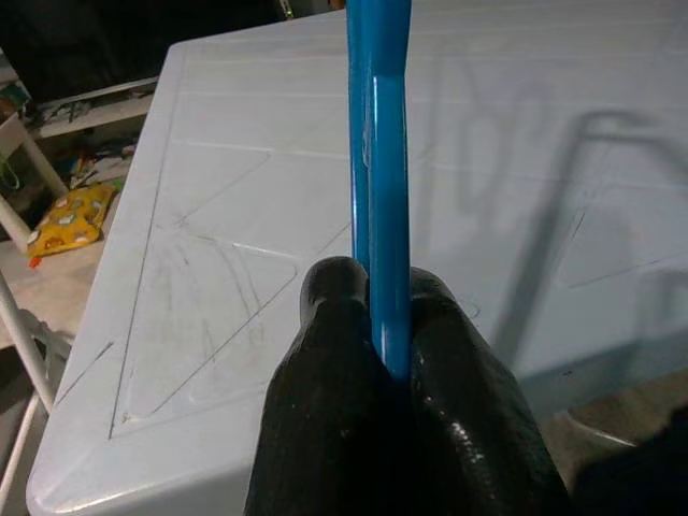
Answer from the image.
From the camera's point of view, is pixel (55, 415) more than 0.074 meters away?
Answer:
yes
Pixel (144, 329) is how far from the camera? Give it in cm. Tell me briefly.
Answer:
The camera is separated from pixel (144, 329) by 20.4 centimeters.
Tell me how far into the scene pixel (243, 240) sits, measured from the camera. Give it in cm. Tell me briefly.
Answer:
In this image, the depth of pixel (243, 240) is roughly 24.7 centimeters.
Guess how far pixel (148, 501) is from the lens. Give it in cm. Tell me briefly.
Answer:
The camera sees pixel (148, 501) at a depth of 14.4 centimeters.
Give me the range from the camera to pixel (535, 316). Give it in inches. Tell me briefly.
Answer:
Pixel (535, 316) has a depth from the camera of 7.0 inches.
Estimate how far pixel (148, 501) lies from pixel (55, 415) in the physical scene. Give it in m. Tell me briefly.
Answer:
Taking depth into account, pixel (55, 415) and pixel (148, 501) are 0.063 meters apart.
